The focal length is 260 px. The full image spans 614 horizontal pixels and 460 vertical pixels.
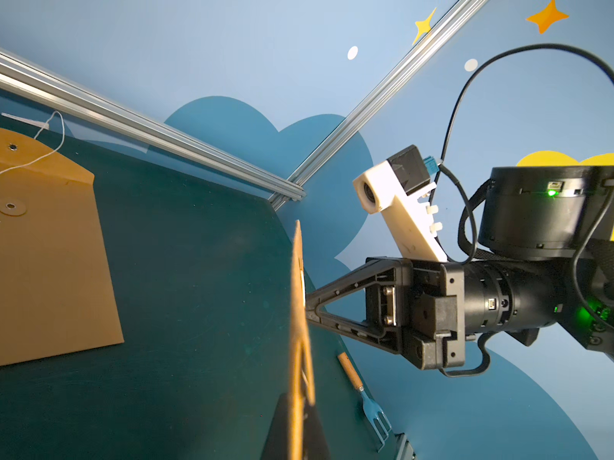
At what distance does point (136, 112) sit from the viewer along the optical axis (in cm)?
41.6

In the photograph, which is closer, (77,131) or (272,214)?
(77,131)

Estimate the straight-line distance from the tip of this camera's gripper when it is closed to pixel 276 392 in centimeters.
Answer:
37.2

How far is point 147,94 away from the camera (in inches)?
16.88

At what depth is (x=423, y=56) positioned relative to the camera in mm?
652

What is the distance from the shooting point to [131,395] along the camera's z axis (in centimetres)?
25.6

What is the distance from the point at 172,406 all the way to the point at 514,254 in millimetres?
367

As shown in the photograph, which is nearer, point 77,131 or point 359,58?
point 77,131

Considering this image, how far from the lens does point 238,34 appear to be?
0.433 m

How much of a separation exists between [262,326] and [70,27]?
479 mm

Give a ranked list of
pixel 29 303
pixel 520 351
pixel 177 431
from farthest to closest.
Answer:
1. pixel 520 351
2. pixel 177 431
3. pixel 29 303

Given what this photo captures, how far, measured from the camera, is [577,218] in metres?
0.181

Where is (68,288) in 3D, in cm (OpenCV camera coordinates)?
(-26.4, 6.0, 26.8)

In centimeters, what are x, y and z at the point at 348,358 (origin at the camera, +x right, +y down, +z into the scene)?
(9.9, 29.1, 60.4)

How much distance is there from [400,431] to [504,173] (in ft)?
2.165

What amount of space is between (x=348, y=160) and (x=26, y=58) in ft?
2.052

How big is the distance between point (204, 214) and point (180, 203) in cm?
5.1

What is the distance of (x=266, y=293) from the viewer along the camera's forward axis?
53.0 cm

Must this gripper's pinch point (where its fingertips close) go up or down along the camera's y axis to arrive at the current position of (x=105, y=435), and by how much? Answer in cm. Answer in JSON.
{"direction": "down", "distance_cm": 12.6}

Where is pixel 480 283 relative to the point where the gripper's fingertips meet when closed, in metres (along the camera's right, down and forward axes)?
(0.134, -0.020, 0.106)

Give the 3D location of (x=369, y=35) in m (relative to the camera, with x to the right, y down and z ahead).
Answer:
(0.126, -0.368, 0.563)

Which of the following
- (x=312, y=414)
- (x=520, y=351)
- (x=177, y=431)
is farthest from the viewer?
(x=520, y=351)

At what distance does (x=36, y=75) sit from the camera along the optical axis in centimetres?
31.4

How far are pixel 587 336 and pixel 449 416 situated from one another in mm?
522

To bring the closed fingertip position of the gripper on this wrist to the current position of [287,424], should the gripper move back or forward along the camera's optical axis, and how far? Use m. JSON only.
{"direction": "back", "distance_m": 0.019}

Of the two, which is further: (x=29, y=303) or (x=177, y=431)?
(x=177, y=431)

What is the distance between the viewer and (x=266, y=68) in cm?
50.1
